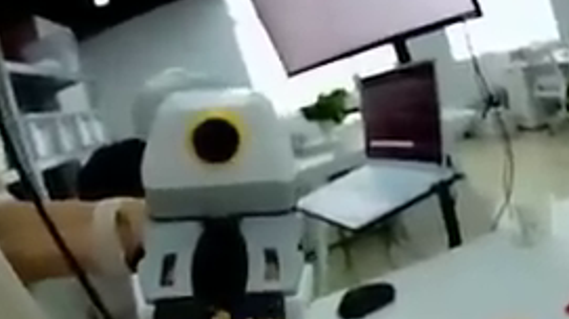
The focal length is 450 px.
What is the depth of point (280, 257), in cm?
20.0
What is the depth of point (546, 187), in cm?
283.9
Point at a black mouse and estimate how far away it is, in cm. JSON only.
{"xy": [368, 299], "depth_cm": 71.2}
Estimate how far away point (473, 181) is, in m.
3.502
